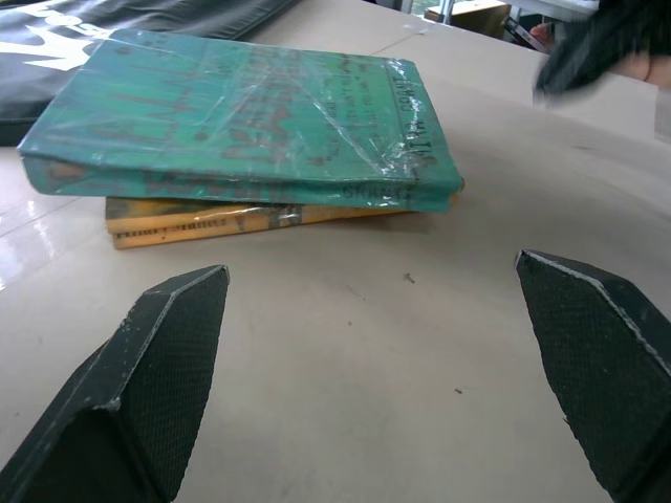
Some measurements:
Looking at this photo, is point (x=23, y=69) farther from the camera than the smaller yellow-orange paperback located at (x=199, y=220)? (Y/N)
Y

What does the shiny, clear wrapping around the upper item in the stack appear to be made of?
It appears to be made of transparent plastic.

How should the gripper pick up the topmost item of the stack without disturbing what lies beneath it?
It should grasp the item gently but firmly by its overhanging edges and lift it straight up slowly, as its smooth surface may slip.

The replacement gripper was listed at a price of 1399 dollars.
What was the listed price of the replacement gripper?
1399 dollars.

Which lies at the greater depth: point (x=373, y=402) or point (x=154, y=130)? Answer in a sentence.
Point (x=154, y=130) is further away.

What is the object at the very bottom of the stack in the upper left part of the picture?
It is a book with a yellow-orange spine.

